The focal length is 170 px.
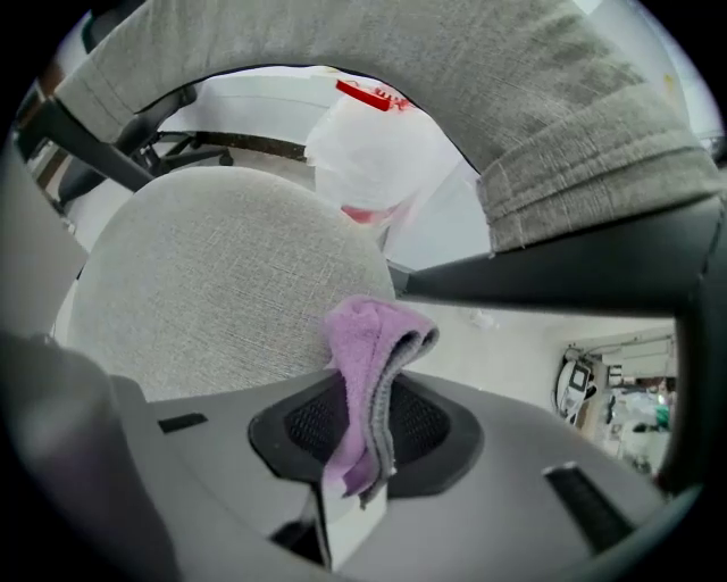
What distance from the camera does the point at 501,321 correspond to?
0.72 metres

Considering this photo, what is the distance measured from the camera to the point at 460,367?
62.7cm

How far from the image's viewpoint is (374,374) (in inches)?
3.44

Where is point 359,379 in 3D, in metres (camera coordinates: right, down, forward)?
(-0.004, 0.052, 0.089)

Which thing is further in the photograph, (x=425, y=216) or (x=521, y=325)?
(x=521, y=325)

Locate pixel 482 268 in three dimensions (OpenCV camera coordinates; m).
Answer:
(0.078, -0.011, 0.102)

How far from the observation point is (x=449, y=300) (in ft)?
0.44

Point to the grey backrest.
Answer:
(546,102)

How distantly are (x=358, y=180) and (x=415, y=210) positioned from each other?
16.6 cm

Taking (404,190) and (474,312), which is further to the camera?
(474,312)

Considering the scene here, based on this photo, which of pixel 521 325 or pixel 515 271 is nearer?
pixel 515 271

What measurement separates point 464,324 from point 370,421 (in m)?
0.73

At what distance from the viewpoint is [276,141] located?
2.154ft

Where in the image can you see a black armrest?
(590, 273)

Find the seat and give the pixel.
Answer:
(216,284)

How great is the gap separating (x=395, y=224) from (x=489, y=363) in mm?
744

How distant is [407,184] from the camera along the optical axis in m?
0.36

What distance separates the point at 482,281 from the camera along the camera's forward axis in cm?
10.1

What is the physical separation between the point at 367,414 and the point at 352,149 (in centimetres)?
39.4

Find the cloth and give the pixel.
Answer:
[369,340]

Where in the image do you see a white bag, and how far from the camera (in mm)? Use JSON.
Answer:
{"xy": [369, 154], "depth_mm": 289}

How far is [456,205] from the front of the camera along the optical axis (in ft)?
1.12
